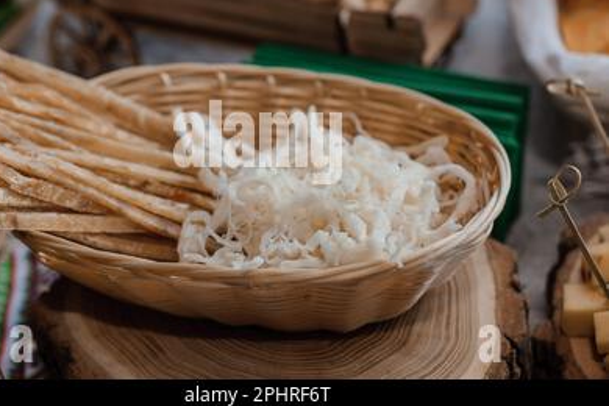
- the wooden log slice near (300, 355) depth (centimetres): 67.1
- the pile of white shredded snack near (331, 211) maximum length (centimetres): 14.2
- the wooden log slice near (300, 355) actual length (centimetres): 23.8
